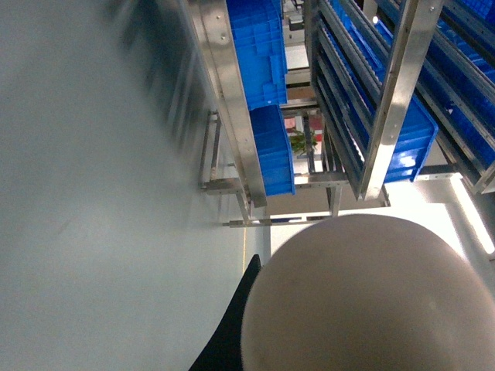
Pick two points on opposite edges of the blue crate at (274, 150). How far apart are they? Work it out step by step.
Physical span ≈ 14.2 cm
Edges: (257, 154), (291, 147)
Span in the image = √((291 - 257)² + (154 - 147)²) = 35 px
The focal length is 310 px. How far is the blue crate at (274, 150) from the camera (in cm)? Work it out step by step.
Depth = focal length · physical span / span in the image = 310 · 14.2 / 35 = 125.8 cm
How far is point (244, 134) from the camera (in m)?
1.154
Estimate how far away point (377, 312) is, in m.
0.077
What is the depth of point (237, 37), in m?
0.929
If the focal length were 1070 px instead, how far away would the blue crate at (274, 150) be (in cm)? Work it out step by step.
Depth = focal length · physical span / span in the image = 1070 · 14.2 / 35 = 434.1 cm
